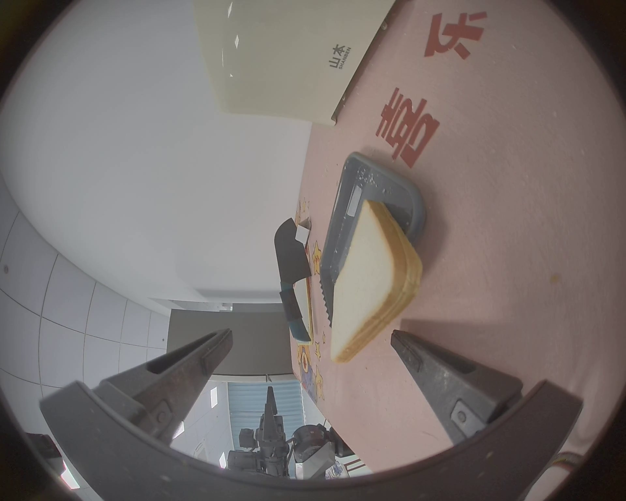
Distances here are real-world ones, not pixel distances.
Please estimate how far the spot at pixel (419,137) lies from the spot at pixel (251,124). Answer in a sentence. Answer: The distance is about 42.1 cm.
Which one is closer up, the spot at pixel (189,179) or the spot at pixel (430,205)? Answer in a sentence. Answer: It looks like the spot at pixel (430,205) is nearer.
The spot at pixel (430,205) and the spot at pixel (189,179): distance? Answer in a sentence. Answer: That's roughly 62.1 cm.
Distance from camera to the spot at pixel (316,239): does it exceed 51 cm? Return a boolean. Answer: False
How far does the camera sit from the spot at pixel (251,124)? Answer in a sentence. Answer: It's about 34.2 cm away.
